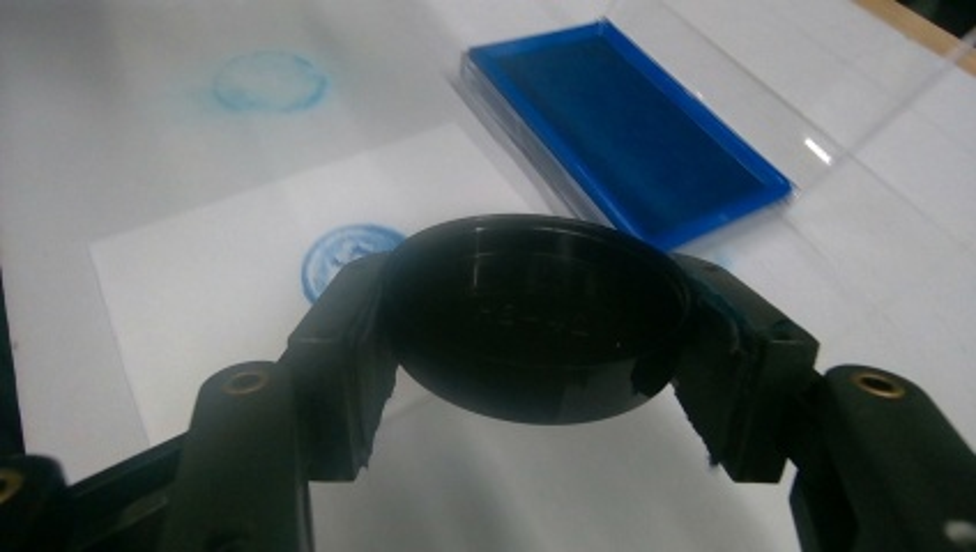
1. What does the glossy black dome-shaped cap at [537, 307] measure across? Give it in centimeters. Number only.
5.0
